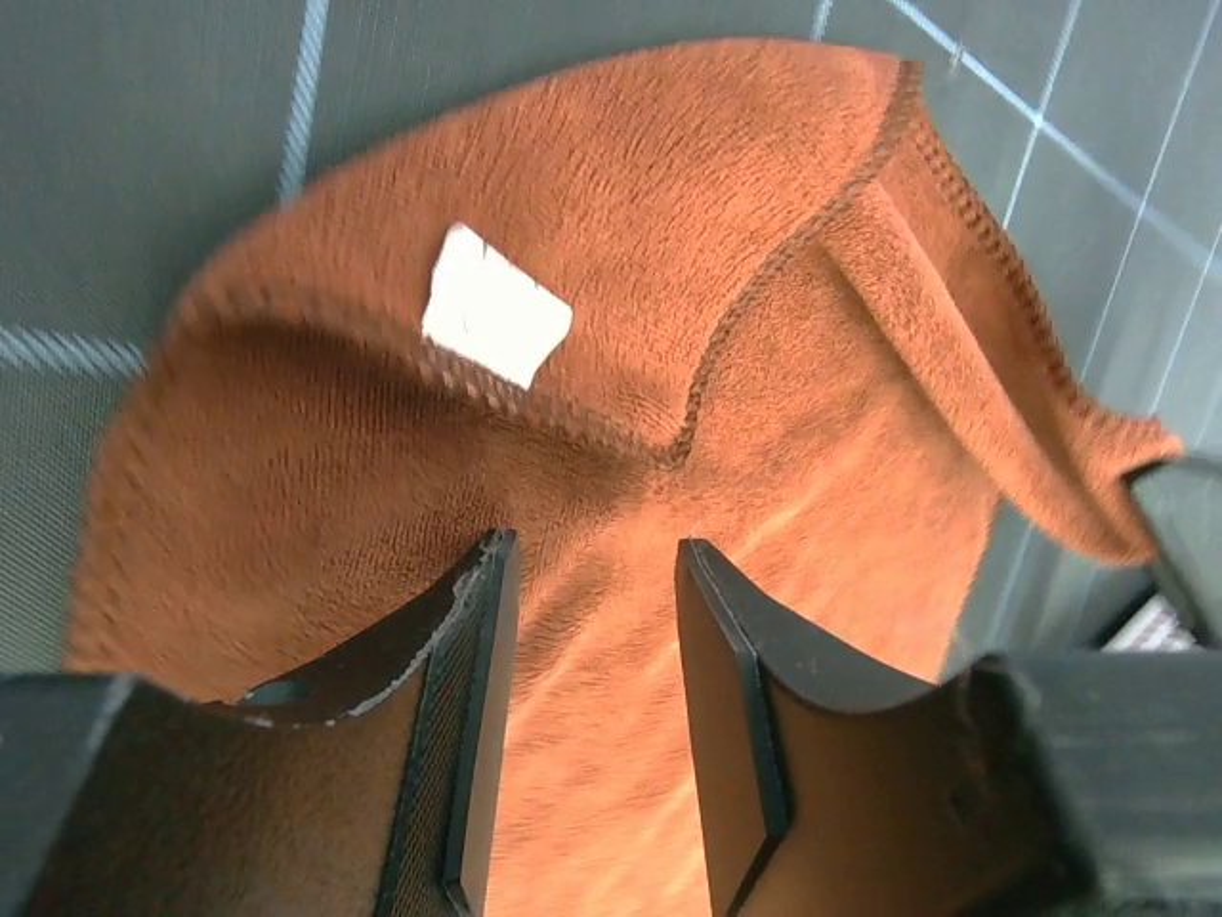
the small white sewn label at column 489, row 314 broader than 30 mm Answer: No.
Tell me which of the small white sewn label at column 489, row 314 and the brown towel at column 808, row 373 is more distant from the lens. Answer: The brown towel.
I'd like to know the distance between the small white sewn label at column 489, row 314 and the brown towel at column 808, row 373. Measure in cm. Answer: 9.9 cm.
